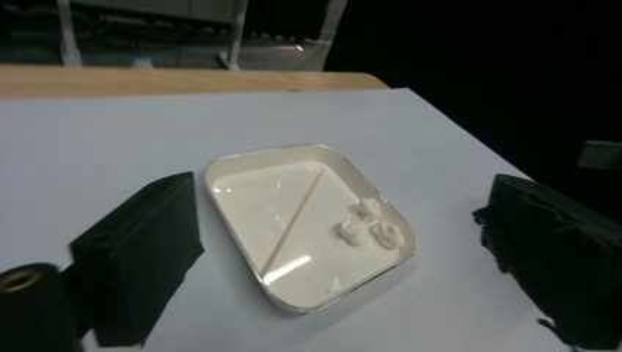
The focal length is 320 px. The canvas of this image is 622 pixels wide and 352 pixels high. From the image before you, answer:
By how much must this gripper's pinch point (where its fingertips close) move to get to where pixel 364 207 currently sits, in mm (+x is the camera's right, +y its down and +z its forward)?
(40, 22, 185)

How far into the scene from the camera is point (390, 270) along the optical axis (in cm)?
26.6

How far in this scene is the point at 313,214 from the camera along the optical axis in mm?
283

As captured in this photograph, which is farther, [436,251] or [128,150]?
[436,251]

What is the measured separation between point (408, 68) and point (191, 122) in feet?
3.064

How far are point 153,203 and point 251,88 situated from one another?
40.5 cm

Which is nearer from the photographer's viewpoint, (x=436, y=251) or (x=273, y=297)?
(x=273, y=297)

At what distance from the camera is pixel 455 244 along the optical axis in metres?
0.318

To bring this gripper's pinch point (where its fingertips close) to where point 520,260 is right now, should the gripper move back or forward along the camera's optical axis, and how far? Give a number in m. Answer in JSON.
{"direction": "back", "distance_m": 0.036}

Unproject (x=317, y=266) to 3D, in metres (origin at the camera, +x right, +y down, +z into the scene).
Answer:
(0.005, 0.069, 0.244)

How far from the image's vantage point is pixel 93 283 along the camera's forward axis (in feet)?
0.201

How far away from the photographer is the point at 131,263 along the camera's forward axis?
6.4 centimetres

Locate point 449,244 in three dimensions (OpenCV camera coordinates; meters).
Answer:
(0.137, 0.067, 0.315)

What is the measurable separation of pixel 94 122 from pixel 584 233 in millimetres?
337

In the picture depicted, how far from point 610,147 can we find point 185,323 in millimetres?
376

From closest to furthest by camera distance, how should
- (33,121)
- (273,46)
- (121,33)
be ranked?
(33,121)
(121,33)
(273,46)

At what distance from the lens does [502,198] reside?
0.085 meters

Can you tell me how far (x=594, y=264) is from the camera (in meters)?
0.059

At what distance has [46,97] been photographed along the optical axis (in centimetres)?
31.3

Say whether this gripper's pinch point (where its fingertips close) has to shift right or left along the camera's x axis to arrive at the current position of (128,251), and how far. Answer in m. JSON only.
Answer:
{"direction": "left", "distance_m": 0.046}

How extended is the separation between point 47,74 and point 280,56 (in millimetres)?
1880

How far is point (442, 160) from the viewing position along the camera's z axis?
44.1 cm

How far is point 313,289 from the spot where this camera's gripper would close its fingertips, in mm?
136

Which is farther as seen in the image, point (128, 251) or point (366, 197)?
point (366, 197)

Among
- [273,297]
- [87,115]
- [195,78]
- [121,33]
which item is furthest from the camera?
[121,33]

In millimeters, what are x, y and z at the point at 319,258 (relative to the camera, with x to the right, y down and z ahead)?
(6, 65, 250)

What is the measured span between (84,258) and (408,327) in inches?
8.89
